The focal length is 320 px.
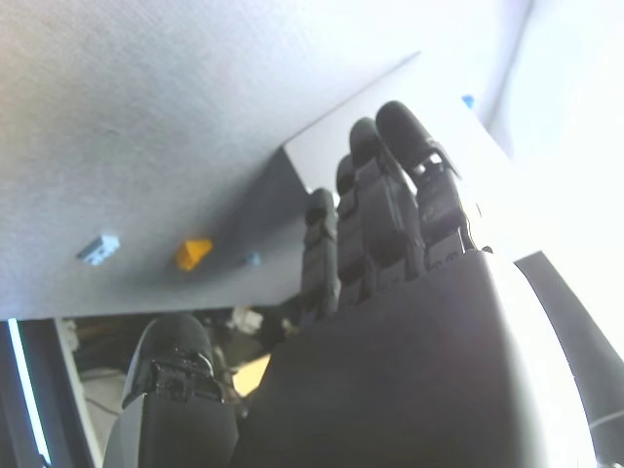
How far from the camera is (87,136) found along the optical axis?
0.191 meters

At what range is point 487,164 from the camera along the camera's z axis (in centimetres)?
23.4

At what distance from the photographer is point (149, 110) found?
196mm

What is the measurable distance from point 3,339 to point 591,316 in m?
0.919

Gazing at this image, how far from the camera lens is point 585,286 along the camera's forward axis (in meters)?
0.494

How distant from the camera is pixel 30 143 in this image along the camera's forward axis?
0.177 metres

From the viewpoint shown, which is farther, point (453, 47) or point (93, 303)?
point (93, 303)

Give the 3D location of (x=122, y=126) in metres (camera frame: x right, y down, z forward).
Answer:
(-0.130, -0.076, 0.196)

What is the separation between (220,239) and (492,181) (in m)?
0.305

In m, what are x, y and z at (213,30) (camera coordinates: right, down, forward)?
(-0.065, -0.117, 0.171)

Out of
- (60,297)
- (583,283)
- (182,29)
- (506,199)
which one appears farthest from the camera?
(583,283)

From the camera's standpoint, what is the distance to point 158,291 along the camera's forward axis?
445 millimetres

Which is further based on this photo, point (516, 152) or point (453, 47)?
point (516, 152)

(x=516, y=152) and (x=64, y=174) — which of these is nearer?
(x=64, y=174)

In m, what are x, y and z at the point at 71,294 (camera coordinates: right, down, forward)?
(-0.281, 0.049, 0.341)

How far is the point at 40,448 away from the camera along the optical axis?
45.6cm

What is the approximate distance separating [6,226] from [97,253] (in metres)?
0.070

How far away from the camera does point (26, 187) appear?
0.658 feet

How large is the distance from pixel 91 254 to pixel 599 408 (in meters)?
0.726

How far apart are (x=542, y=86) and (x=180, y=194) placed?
377 millimetres

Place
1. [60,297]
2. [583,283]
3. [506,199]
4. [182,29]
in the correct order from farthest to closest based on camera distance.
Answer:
[583,283] > [60,297] > [506,199] > [182,29]

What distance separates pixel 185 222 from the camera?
12.85 inches

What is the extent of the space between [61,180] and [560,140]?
473 millimetres
